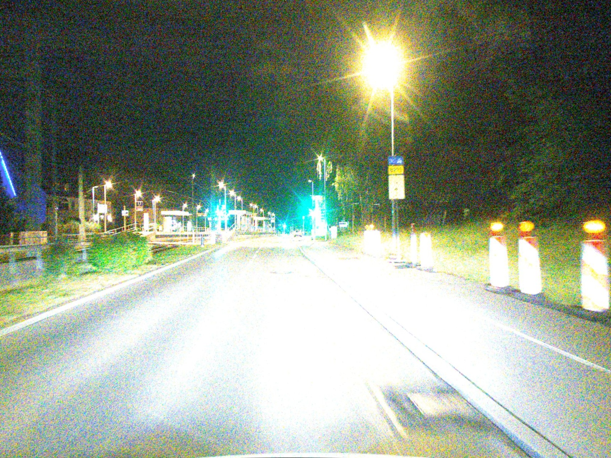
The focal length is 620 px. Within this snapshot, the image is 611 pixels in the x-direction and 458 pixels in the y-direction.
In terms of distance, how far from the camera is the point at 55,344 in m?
8.09

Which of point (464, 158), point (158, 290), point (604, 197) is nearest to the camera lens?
point (158, 290)

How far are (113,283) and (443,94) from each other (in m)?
36.3

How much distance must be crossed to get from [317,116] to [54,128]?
98.6ft

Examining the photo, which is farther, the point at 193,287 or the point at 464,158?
the point at 464,158

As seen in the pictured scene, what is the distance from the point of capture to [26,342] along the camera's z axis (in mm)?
8112

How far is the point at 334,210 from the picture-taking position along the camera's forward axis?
76282mm

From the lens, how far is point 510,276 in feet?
46.5

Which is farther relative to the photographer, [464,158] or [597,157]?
[464,158]

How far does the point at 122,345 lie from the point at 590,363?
5.65 m

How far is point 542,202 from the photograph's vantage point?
21852 millimetres

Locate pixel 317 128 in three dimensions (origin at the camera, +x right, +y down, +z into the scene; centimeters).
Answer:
(82, -638, 4127)

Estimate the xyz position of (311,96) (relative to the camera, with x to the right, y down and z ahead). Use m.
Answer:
(0.45, -8.90, 43.46)

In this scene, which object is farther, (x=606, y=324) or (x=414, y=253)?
(x=414, y=253)

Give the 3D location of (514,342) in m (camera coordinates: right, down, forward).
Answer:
(2.68, 1.39, 7.99)

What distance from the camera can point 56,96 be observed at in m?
15.5

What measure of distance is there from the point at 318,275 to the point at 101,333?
12.0 metres

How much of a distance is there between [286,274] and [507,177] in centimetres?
1849

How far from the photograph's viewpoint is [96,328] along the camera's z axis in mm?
9411

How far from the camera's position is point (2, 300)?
11196 millimetres

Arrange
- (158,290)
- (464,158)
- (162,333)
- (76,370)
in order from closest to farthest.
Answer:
(76,370) < (162,333) < (158,290) < (464,158)

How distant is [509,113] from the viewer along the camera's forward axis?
31708 mm

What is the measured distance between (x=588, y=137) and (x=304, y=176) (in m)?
57.4
